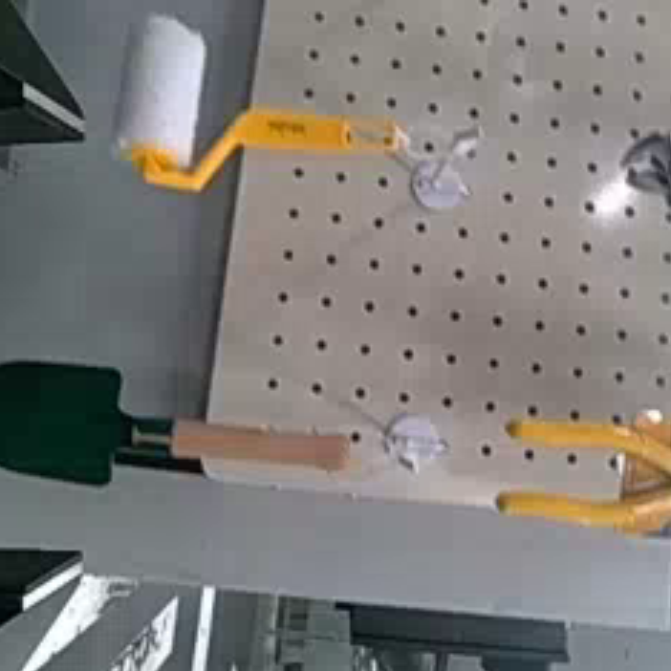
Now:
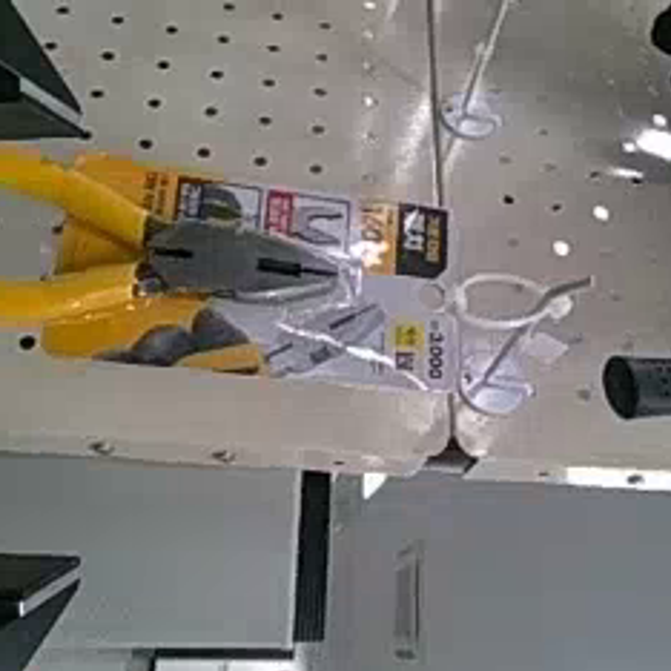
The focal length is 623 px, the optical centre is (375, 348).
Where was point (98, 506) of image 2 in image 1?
[560, 543]
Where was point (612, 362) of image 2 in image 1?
out of view
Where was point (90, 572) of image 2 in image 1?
[558, 581]
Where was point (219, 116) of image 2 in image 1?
[634, 255]
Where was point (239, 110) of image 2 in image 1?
[648, 248]
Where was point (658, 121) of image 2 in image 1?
out of view
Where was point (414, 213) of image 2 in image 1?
out of view
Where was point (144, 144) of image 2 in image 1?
[583, 288]
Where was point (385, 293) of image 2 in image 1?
out of view
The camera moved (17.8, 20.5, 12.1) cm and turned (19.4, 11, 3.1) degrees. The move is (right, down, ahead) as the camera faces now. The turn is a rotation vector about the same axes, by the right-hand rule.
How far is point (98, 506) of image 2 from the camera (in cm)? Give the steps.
In image 1: (560, 543)
Lens distortion: small
Corrected for the turn = (560, 543) rotated by (-19.4, -11, -3.1) degrees = (474, 789)
Disparity in x = 474 − 98 = 376 px
Pixels from centre = 474 − 375 = 99 px
Depth = (focal length × move right − pixels from centre × move ahead) / disparity = (623 × 17.8 − 99 × 12.1) / 376 = (11089.4 − 1197.9) / 376 = 9891.5 / 376 = 26.3 cm
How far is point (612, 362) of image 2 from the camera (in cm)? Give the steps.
In image 1: out of view, so can't triangulate
Estimated depth ≈ 23.4 cm
